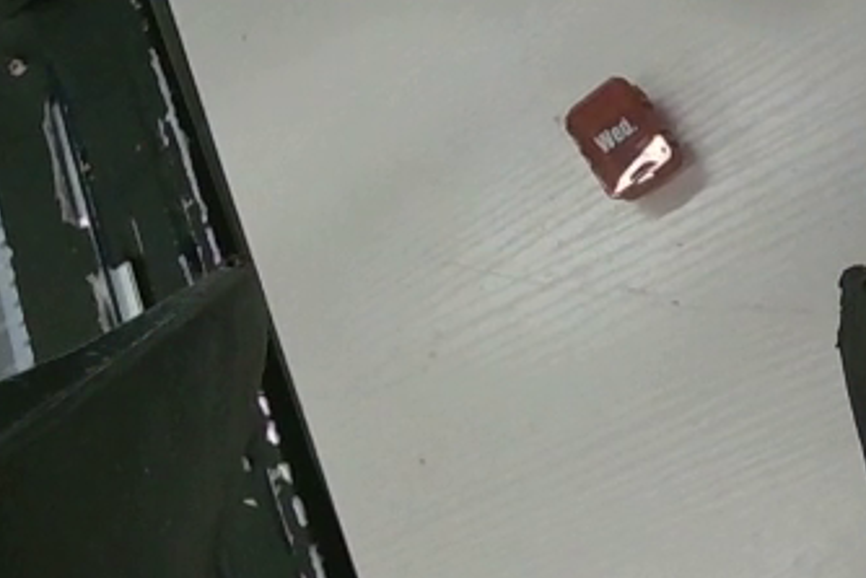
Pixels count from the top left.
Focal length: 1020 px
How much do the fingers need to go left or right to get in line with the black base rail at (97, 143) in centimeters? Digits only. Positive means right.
-22.0
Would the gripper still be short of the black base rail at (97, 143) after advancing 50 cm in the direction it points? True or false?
False
